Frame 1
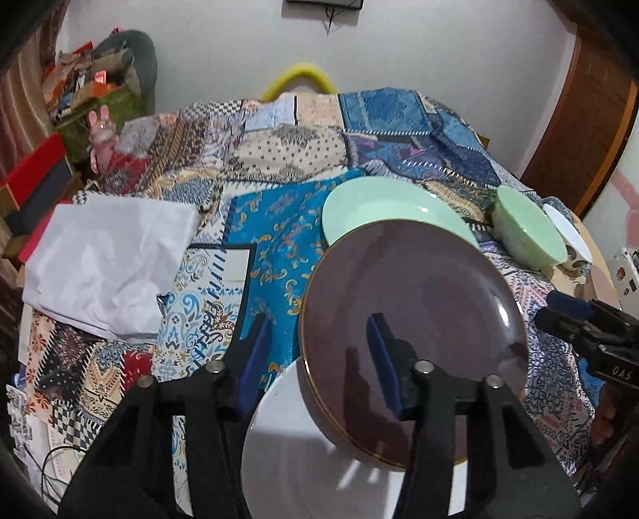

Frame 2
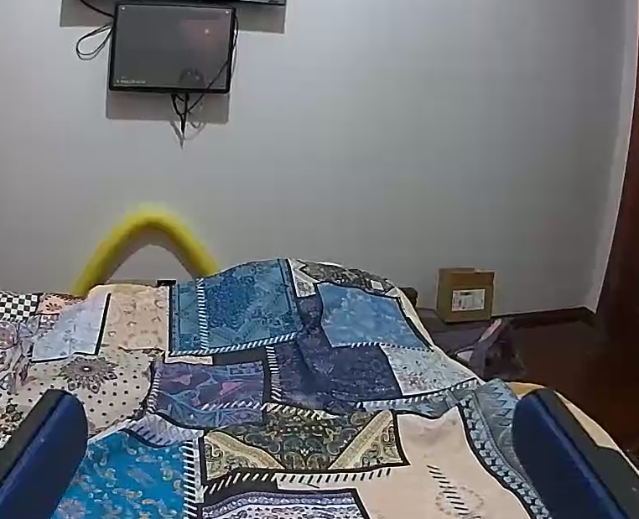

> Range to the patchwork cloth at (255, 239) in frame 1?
~25.0 centimetres
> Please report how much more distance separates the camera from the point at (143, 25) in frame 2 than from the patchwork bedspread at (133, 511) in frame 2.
~98.7 centimetres
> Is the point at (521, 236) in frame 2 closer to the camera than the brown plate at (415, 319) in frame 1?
no
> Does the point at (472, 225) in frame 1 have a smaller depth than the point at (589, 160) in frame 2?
yes
